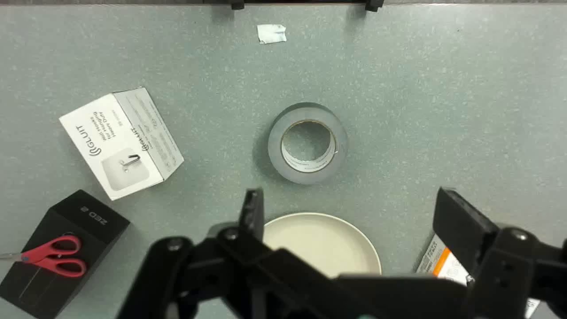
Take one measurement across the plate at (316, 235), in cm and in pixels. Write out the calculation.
True span ≈ 21.1 cm
Opposite edges: (276, 218), (381, 271)
Span in pixels = √((381 − 276)² + (271 − 218)²) = 118 px
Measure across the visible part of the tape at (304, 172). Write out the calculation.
True span ≈ 11.5 cm
Opposite edges: (272, 163), (340, 123)
Span in pixels = √((340 − 272)² + (163 − 123)²) = 79 px
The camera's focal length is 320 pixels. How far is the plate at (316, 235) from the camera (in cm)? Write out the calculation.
Distance = focal length × true span / span in pixels = 320 × 21.1 / 118 = 57.2 cm
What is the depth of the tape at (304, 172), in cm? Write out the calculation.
Distance = focal length × true span / span in pixels = 320 × 11.5 / 79 = 46.6 cm
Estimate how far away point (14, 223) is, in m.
0.581
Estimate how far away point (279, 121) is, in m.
0.463
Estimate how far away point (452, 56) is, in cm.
47.9
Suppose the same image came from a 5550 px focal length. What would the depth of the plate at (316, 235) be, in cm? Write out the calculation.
Distance = focal length × true span / span in pixels = 5550 × 21.1 / 118 = 992.4 cm
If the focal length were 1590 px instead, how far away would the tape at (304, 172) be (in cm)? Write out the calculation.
Distance = focal length × true span / span in pixels = 1590 × 11.5 / 79 = 231.5 cm
